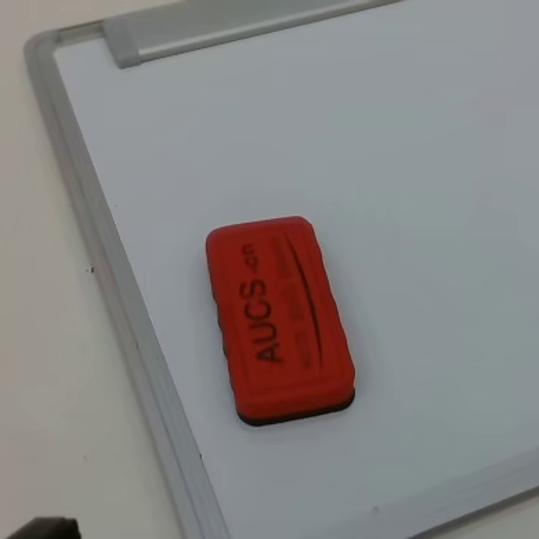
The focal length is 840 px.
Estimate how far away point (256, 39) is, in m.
0.44
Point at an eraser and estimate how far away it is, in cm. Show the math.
Position in the image: (289, 362)
Edges: (221, 330), (336, 307)
Size in the image = √((336 - 221)² + (330 - 307)²) = 117 px
Real size ≈ 4.6 cm
Distance from the camera = focal length × real size / size in the image = 840 × 4.6 / 117 = 33.0 cm
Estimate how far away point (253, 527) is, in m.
0.30
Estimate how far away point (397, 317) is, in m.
0.35
